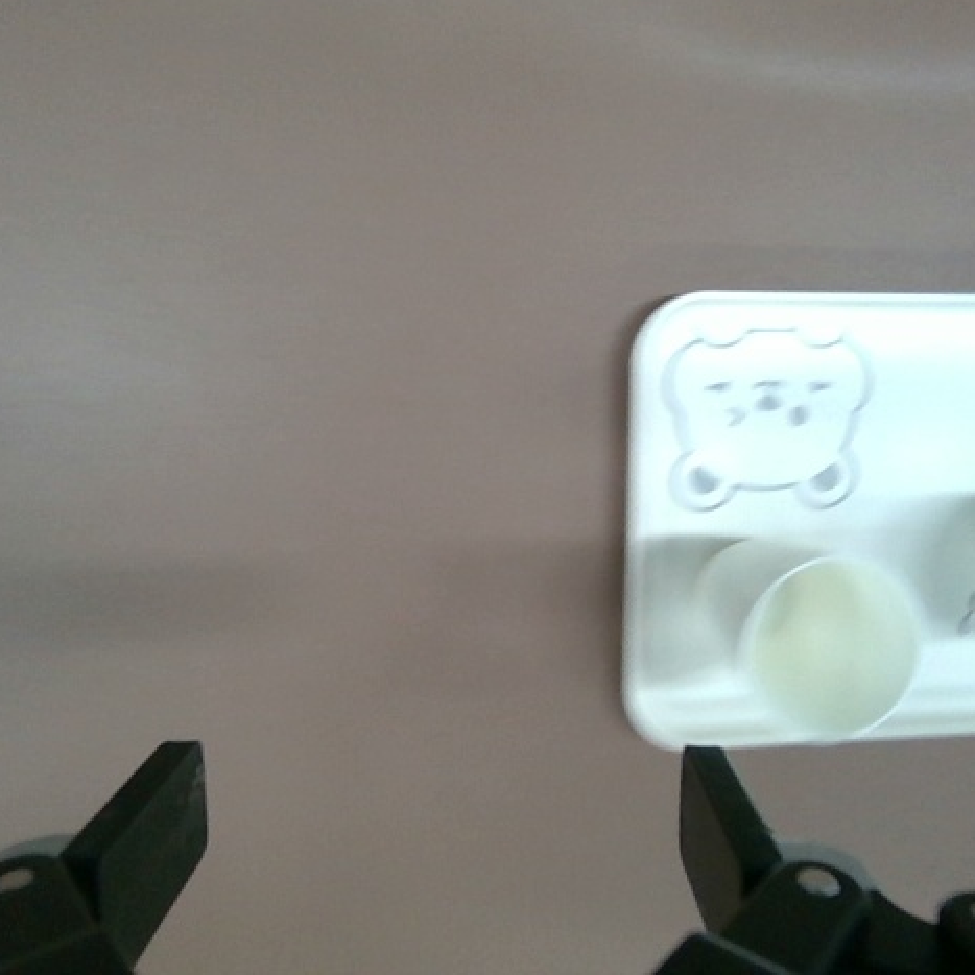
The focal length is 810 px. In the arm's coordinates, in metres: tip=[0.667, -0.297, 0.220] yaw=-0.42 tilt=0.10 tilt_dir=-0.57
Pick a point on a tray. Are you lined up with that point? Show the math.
Tray: pixel (854, 422)
Where the gripper would land: (424, 567)
Error right in the image ≈ 0.211 m
Error up in the image ≈ 0.064 m
Image right, in the arm's axes = (cos(yaw), sin(yaw)) = (cos(-0.42), sin(-0.42)) = (0.913, -0.408)
Image up, in the arm's axes = (-sin(yaw), cos(yaw)) = (0.408, 0.913)
Move = error right · image right + error up · image up = 0.211 · (0.913, -0.408) + 0.064 · (0.408, 0.913) = (0.219, -0.028) m
New position = tip + move = (0.667, -0.297) + (0.219, -0.028) = (0.886, -0.325) m
Length of the move = √(0.219² + (-0.028)²) = 0.221 m
Lined up (within 0.02 m)? 0.221 ≥ 0.02, so no
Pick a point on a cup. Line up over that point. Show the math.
Cup: pixel (823, 629)
Where the gripper would land: (424, 567)
Error right in the image ≈ 0.196 m
Error up in the image ≈ -0.037 m
Image right, in the arm's axes = (cos(yaw), sin(yaw)) = (cos(-0.42), sin(-0.42)) = (0.913, -0.408)
Image up, in the arm's axes = (-sin(yaw), cos(yaw)) = (0.408, 0.913)
Move = error right · image right + error up · image up = 0.196 · (0.913, -0.408) + (-0.037) · (0.408, 0.913) = (0.164, -0.114) m
New position = tip + move = (0.667, -0.297) + (0.164, -0.114) = (0.831, -0.411) m
Length of the move = √(0.164² + (-0.114)²) = 0.200 m
Lined up before moving (within 0.02 m)? 0.200 ≥ 0.02, so no
